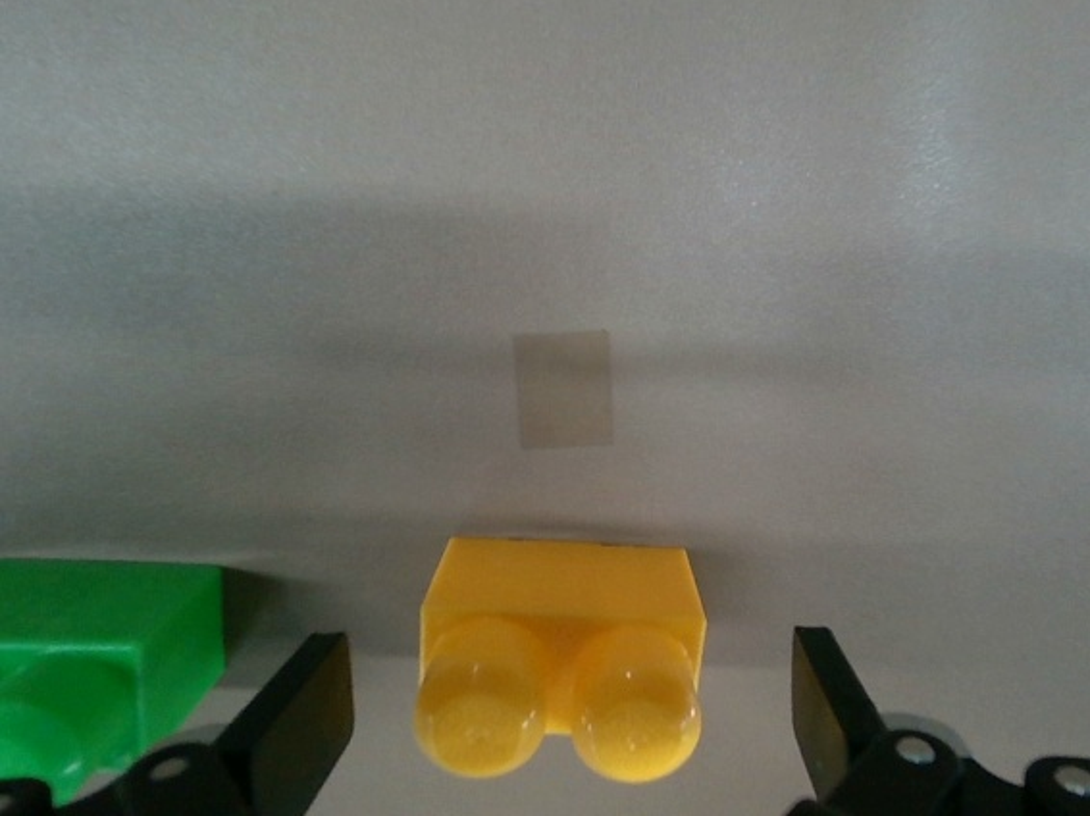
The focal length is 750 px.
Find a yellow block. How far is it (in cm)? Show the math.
Position in the image: (545, 634)
Opposite edges: (420, 656), (699, 664)
Size in the image = √((699 - 420)² + (664 - 656)²) = 279 px
Actual size ≈ 6.0 cm
Distance from the camera = focal length × actual size / size in the image = 750 × 6.0 / 279 = 16.1 cm
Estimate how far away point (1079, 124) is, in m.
0.184
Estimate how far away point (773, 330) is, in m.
0.189
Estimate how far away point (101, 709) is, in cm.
15.1
